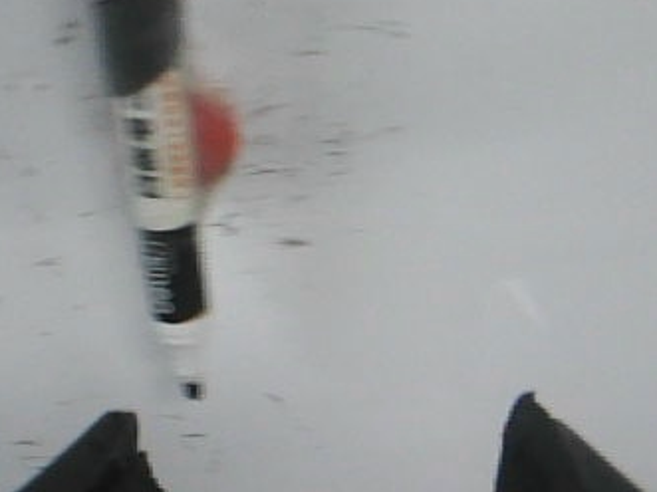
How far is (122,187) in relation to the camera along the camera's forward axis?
10.24 inches

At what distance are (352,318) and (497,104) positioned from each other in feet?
0.25

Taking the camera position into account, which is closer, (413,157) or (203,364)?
(413,157)

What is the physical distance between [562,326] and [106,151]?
0.455 ft

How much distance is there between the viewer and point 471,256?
0.27 m

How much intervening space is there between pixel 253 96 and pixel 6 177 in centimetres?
7.0

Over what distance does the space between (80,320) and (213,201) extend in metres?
0.06

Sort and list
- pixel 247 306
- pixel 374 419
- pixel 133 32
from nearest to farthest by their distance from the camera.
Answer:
1. pixel 133 32
2. pixel 247 306
3. pixel 374 419

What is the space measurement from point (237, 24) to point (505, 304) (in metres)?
0.11

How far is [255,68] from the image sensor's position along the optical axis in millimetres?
242

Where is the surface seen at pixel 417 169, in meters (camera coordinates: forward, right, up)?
(0.257, 0.024, 0.020)

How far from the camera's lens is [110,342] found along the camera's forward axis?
0.942 ft

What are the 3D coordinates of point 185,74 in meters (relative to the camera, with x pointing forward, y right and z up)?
(0.225, -0.033, 0.039)

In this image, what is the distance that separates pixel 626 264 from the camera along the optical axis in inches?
10.78

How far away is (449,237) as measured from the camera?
0.27 meters

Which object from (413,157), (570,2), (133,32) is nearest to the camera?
(133,32)

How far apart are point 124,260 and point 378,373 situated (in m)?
0.08

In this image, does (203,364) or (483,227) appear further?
(203,364)

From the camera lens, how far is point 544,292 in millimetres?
278

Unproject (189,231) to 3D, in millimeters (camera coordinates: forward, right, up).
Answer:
(239, -34, 4)

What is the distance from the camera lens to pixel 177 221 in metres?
0.23

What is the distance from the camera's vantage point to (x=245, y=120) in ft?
0.82
